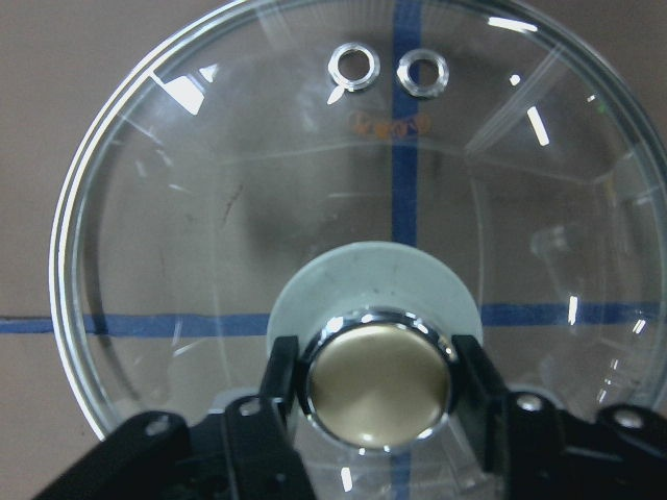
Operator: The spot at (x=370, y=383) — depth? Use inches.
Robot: 4.9 in
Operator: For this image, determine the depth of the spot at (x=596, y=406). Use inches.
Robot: 8.2 in
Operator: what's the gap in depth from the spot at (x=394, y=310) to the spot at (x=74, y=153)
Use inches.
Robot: 2.4 in
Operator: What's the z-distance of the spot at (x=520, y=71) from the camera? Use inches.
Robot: 7.0 in
